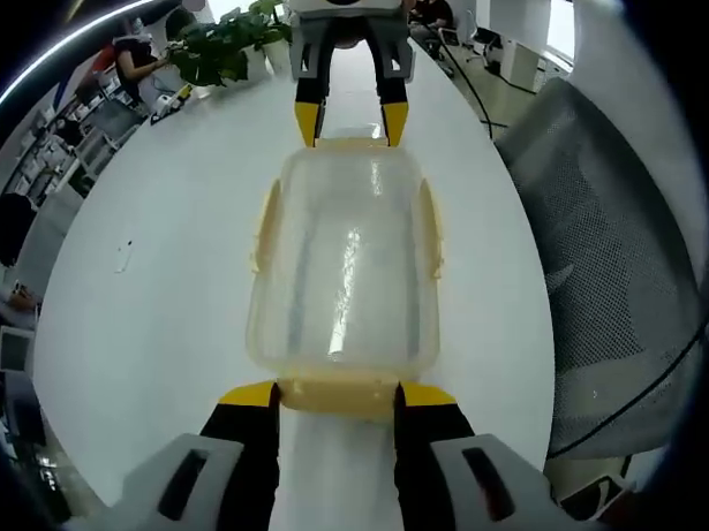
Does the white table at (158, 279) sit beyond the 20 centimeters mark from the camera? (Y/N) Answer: Y
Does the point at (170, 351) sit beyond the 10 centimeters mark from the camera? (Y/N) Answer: Y
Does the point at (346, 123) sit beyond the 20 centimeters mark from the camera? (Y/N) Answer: Y
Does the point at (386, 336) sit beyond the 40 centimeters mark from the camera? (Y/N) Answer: N
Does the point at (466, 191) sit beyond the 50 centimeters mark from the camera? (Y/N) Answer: N
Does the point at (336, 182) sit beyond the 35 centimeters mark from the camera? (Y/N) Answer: N
